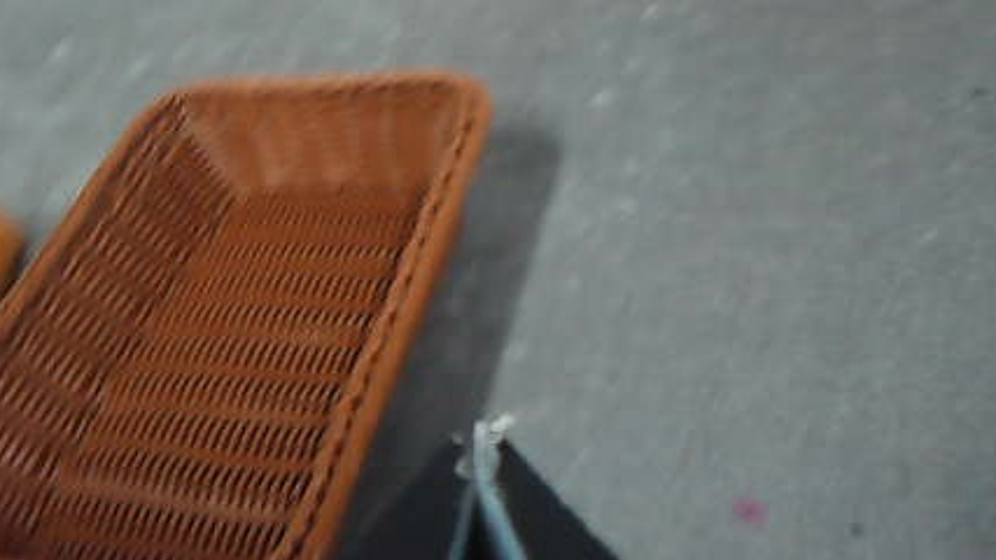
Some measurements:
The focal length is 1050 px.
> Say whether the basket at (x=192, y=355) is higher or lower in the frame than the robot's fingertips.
higher
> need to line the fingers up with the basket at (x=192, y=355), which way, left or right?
left
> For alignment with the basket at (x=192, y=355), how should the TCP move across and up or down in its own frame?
left by 5.4 in / down by 5.8 in
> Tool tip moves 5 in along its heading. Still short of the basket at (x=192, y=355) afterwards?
yep
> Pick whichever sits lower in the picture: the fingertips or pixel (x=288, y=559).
pixel (x=288, y=559)
